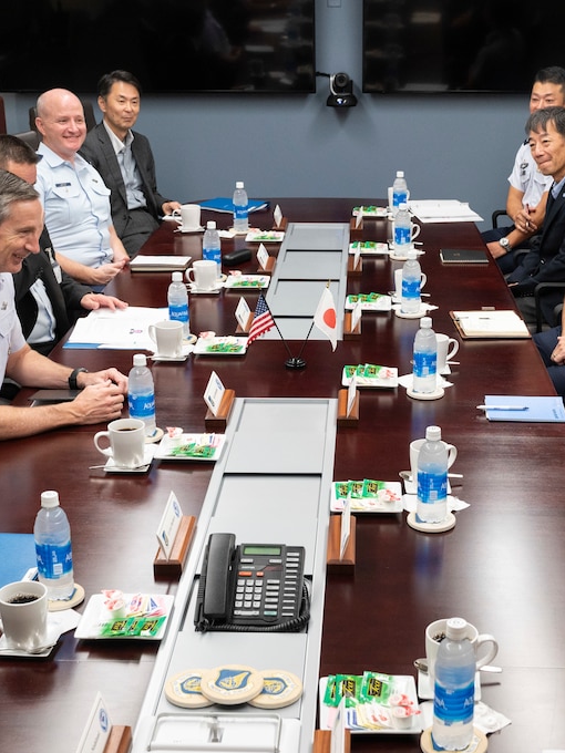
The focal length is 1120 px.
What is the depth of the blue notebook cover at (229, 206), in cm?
539.3
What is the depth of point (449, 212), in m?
5.38
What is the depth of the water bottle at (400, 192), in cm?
527.7
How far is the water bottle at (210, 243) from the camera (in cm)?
428.1
